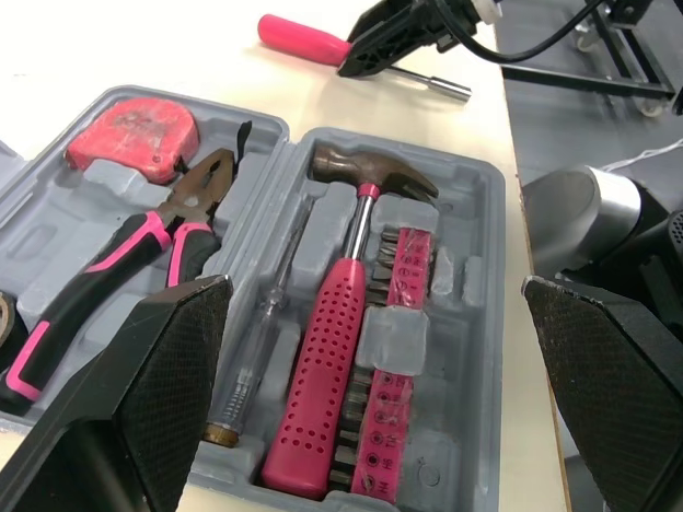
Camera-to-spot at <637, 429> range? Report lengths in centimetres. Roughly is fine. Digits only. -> 6
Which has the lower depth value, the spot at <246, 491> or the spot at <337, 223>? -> spot at <246, 491>
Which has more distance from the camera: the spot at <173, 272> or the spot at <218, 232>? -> spot at <218, 232>
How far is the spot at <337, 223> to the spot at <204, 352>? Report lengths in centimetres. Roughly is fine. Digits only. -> 15
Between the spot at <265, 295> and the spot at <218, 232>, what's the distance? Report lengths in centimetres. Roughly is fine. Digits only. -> 5
